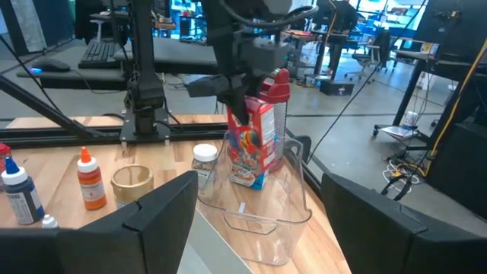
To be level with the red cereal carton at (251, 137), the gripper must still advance 30.8 centimetres.
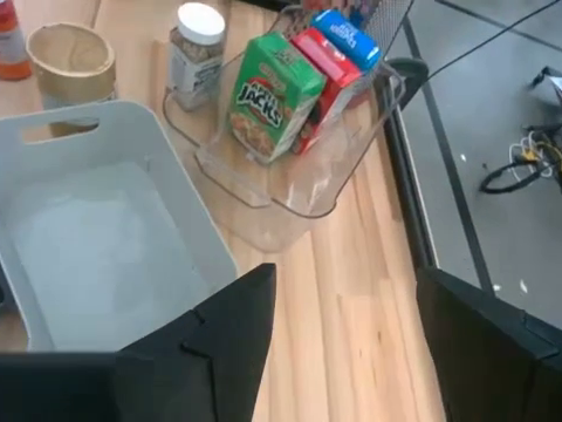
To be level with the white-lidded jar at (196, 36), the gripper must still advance 30.4 centimetres.
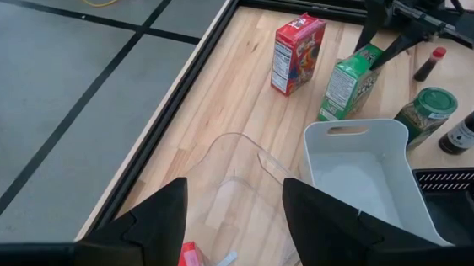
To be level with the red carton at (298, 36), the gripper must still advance 35.0 centimetres.
